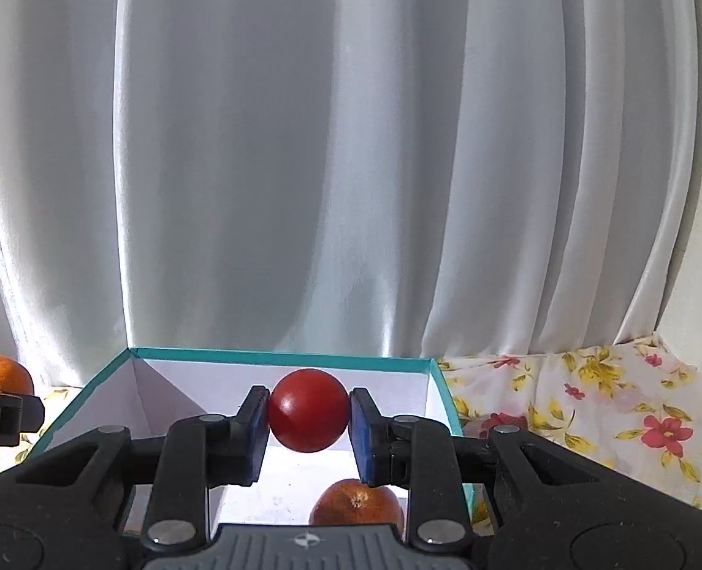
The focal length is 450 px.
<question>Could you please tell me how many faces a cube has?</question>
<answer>A cube has six faces.</answer>
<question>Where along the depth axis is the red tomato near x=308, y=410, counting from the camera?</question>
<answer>128 mm</answer>
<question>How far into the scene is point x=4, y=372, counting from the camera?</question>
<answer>174 mm</answer>
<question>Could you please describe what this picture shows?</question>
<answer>A black gripper holds a shiny red, round, tomato-like object above a white box containing a reddish-brown fruit, with a pale curtain and floral fabric behind.</answer>
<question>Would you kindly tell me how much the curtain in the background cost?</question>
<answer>I'm sorry, but I can't tell the curtain's price from a photo.</answer>
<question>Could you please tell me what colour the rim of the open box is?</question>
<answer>The rim of the box is teal.</answer>
